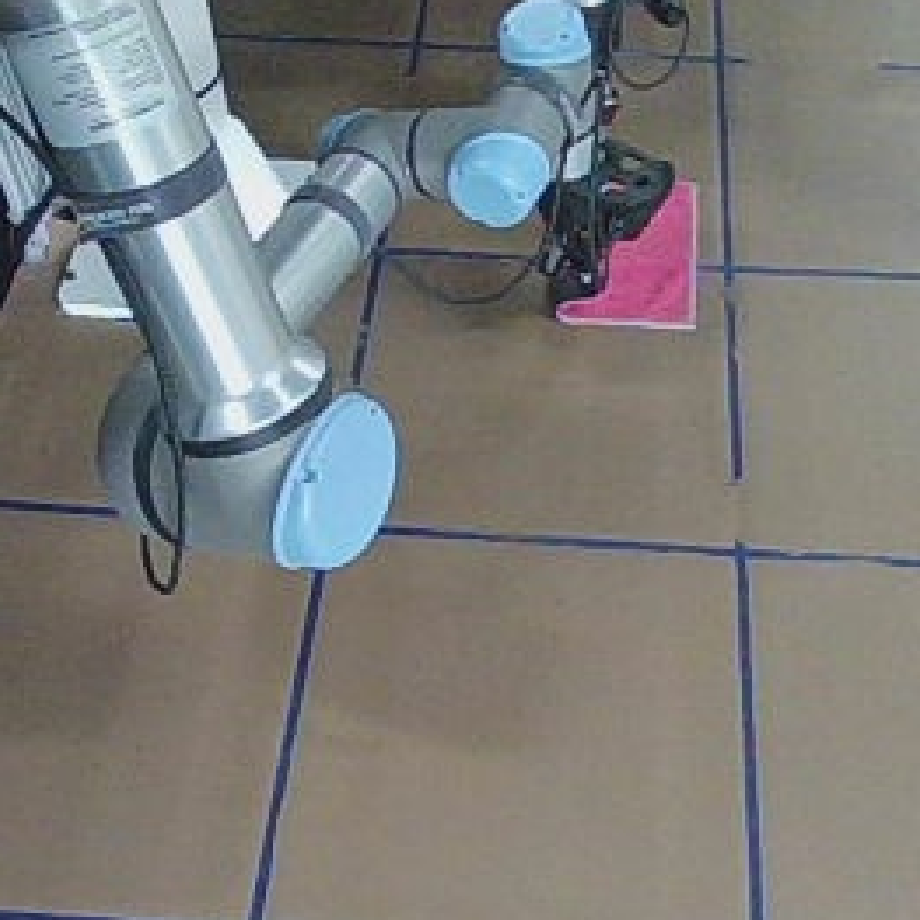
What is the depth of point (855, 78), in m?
1.684
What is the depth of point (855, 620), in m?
1.196
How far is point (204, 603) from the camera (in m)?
1.206
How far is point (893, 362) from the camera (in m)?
1.392
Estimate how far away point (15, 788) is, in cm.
109.8
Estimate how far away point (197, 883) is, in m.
1.051
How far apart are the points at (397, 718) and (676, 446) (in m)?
0.416
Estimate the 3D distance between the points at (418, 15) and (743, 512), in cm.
92.9
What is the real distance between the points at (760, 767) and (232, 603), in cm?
50.3
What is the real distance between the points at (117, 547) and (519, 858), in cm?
49.6
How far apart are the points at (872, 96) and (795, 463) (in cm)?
63.8
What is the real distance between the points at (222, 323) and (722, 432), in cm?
69.3
